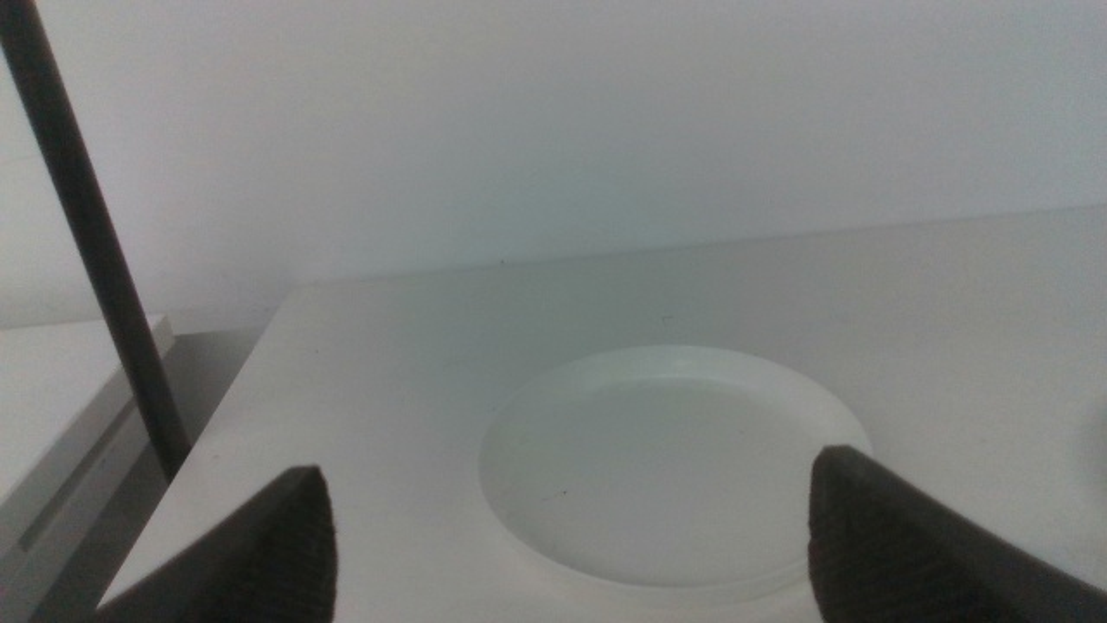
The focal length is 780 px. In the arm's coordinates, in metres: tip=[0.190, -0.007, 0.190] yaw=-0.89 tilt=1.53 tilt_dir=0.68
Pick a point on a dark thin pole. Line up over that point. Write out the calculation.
Dark thin pole: pixel (25, 42)
Going straight down, the gripper lands: below the picture
Error right in the picture ≈ -0.238 m
Error up in the picture ≈ 0.280 m
Picture right, in the arm's axes = (cos(yaw), sin(yaw)) = (cos(-0.89), sin(-0.89)) = (0.629, -0.777)
Picture up, in the arm's axes = (-sin(yaw), cos(yaw)) = (0.777, 0.629)
Move = error right × picture right + error up × picture up = -0.238 × (0.629, -0.777) + 0.280 × (0.777, 0.629) = (0.068, 0.361) m
Target = tip + move = (0.190, -0.007) + (0.068, 0.361) = (0.258, 0.354) m
Distance to move = √(0.068² + 0.361²) = 0.367 m
Already lined up (within 0.02 m)? 0.367 ≥ 0.02, so no
